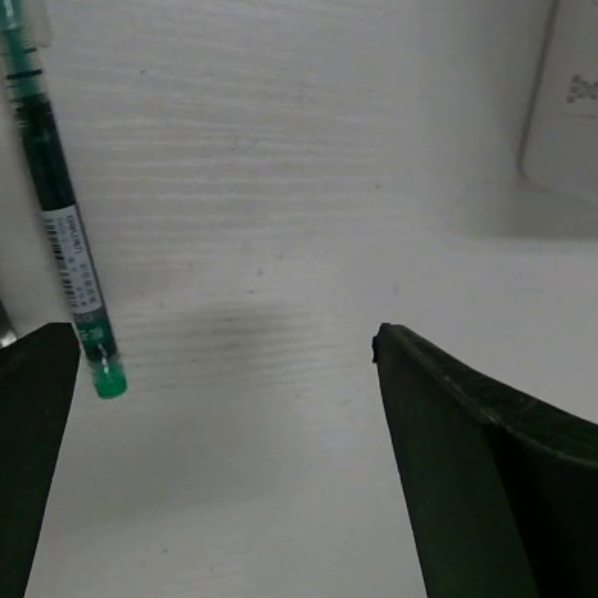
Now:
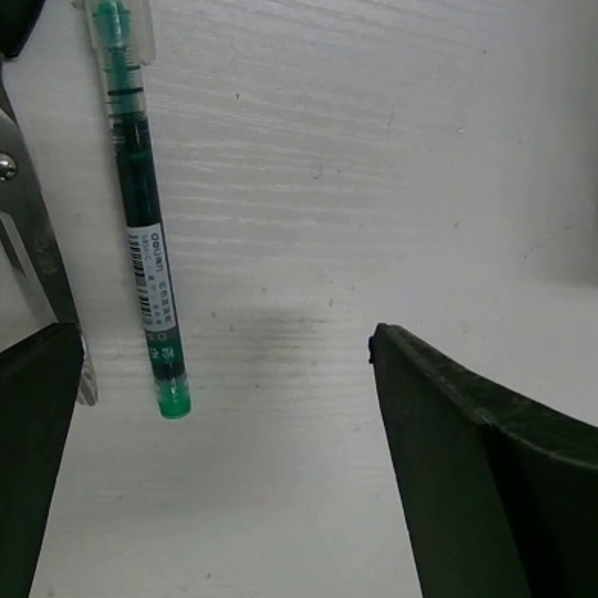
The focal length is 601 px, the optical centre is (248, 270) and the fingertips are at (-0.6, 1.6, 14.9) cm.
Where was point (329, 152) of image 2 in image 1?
[243, 122]
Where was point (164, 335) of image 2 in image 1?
[91, 316]
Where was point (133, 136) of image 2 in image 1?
[38, 119]
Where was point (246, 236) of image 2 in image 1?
[166, 212]
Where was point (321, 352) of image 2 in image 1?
[256, 323]
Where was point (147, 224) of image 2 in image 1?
[61, 206]
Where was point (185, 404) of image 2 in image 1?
[121, 384]
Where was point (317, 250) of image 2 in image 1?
[240, 221]
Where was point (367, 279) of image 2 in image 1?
[294, 246]
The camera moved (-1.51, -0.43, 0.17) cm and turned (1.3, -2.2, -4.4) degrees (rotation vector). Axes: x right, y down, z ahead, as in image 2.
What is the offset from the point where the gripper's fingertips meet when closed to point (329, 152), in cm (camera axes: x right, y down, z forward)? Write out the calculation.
Same point in image 1: (243, 122)
Lens distortion: small
Corrected for the turn = (243, 122) rotated by (-1.3, 2.2, 4.4) degrees = (277, 137)
Parallax in x = 277 - 329 = -52 px
Pixels from centre = 277 - 248 = 29 px
Depth = (focal length * move right - pixels from centre * move ahead) / parallax = (601 * (-1.51) - 29 * 0.17) / (-52) = (-907.51 - 4.93) / (-52) = -912.44 / (-52) = 17.5 cm
Right of the camera = (x - centre x) * depth / focal length = (329 - 248) * 17.5 / 601 = 2.4 cm
Down from the camera = (y - centre y) * depth / focal length = (152 - 270) * 17.5 / 601 = -3.4 cm
From the fingertips = (right, down, depth) - fingertips = (2.4, -3.4, 17.5) - (-0.6, 1.6, 14.9) = (3.0, -5.0, 2.6) cm
Between the fingers? no
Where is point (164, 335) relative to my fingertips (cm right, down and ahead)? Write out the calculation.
Same point in image 1: (91, 316)
Lens distortion: small
Corrected for the turn = (91, 316) rotated by (-1.3, 2.2, 4.4) degrees = (112, 318)
Parallax in x = 112 - 164 = -52 px
Pixels from centre = 112 - 248 = -136 px
Depth = (focal length * move right - pixels from centre * move ahead) / parallax = (601 * (-1.51) - (-136) * 0.17) / (-52) = (-907.51 - (-23.12)) / (-52) = -884.39 / (-52) = 17.0 cm
Right of the camera = (x - centre x) * depth / focal length = (164 - 248) * 17.0 / 601 = -2.4 cm
Down from the camera = (y - centre y) * depth / focal length = (335 - 270) * 17.0 / 601 = 1.8 cm
From the fingertips = (right, down, depth) - fingertips = (-2.4, 1.8, 17.0) - (-0.6, 1.6, 14.9) = (-1.8, 0.2, 2.1) cm
Between the fingers? maybe
